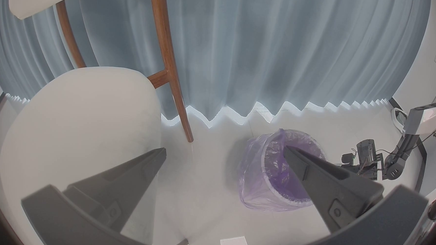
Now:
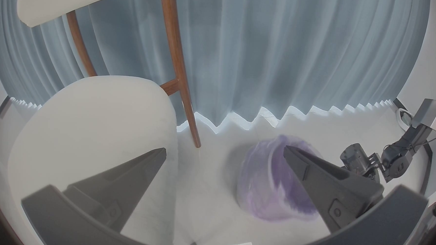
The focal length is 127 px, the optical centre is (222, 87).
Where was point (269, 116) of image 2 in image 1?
[264, 111]
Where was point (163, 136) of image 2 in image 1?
[144, 130]
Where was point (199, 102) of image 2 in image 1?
[192, 96]
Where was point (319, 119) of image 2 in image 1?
[314, 115]
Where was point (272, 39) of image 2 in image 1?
[268, 31]
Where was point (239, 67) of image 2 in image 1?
[233, 60]
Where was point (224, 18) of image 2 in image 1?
[217, 8]
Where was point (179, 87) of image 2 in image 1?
[169, 79]
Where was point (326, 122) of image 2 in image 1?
[322, 118]
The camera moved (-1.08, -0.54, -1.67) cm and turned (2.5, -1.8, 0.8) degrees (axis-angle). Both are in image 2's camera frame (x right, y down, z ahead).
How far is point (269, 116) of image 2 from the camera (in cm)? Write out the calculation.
In image 1: (264, 111)
Lens distortion: small
Corrected for the turn = (264, 111) rotated by (-2.5, 1.8, -0.8) degrees = (269, 116)
Disparity in x = 269 − 269 = 0 px, too small to triangulate
Depth by eye ≈ 79.0 cm
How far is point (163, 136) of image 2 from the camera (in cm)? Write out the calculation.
In image 1: (144, 130)
Lens distortion: too large to triangulate
Depth by eye ≈ 14.6 cm
